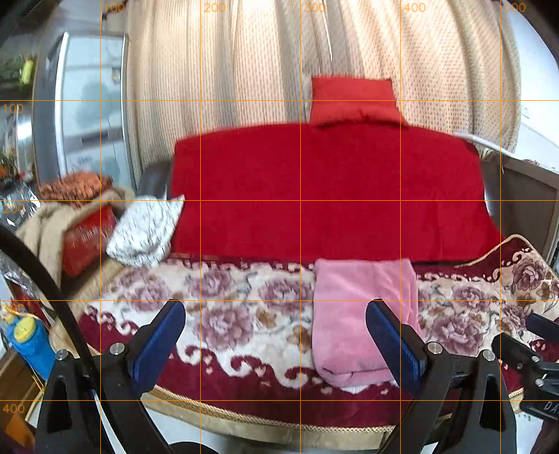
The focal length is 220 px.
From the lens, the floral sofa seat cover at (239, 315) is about 0.448 m away.
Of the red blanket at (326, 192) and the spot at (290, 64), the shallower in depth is the red blanket at (326, 192).
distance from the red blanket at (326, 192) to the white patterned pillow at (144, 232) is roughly 0.657 m
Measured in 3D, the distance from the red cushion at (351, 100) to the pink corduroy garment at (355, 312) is 0.808 m.
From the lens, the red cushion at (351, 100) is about 0.773 m away.
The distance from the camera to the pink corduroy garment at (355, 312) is 0.330 m.
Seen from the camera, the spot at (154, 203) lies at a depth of 0.814 m.
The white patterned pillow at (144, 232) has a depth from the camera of 0.697 m.
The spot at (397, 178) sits 0.692 m from the camera.
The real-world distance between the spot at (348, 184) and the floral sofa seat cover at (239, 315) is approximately 0.541 m.
